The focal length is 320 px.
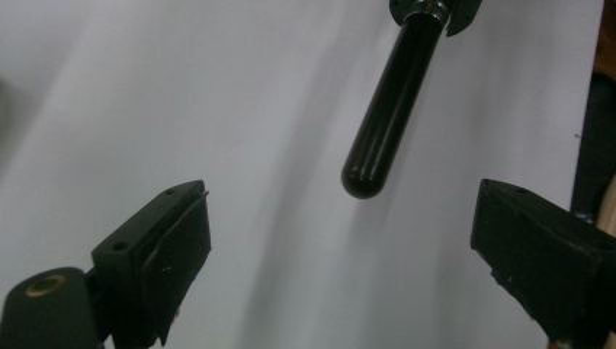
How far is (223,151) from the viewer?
174 mm

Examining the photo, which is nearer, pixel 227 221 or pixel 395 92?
pixel 395 92

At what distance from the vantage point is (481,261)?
0.535 ft

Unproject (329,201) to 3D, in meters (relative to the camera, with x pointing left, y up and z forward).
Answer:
(-0.011, -0.014, 0.169)

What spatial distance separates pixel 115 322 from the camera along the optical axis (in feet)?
0.202

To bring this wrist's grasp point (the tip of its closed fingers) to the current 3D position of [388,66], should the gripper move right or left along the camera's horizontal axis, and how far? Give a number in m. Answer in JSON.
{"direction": "right", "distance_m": 0.022}

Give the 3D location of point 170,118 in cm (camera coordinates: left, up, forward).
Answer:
(7.8, 3.2, 17.8)

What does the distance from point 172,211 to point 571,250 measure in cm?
8.6

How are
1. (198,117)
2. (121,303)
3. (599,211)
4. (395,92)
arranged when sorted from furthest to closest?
(599,211) → (198,117) → (395,92) → (121,303)

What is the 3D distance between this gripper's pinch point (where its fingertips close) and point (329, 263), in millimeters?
61

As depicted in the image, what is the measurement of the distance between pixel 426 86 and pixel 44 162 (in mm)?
219

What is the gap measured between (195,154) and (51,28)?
0.124 metres

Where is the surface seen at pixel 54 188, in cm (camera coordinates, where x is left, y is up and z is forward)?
(13.6, -0.7, 16.7)

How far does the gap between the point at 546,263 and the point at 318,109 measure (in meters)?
0.135

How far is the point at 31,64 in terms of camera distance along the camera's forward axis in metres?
0.185

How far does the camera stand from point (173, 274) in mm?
73

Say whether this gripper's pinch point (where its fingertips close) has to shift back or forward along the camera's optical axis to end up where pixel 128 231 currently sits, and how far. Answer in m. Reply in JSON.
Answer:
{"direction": "back", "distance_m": 0.047}

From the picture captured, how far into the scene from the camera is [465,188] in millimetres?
172

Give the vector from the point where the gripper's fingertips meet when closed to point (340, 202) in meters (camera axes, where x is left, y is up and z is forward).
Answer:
(-0.008, -0.008, 0.055)

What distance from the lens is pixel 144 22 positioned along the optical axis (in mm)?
193

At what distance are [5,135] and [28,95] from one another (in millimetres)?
26

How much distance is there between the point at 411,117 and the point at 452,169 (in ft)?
0.122

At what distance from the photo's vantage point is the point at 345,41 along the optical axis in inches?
7.60

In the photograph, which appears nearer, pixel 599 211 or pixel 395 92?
pixel 395 92

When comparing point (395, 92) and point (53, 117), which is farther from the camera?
point (53, 117)

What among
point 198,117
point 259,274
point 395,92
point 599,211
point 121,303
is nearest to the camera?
point 121,303

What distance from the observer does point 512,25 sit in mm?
198
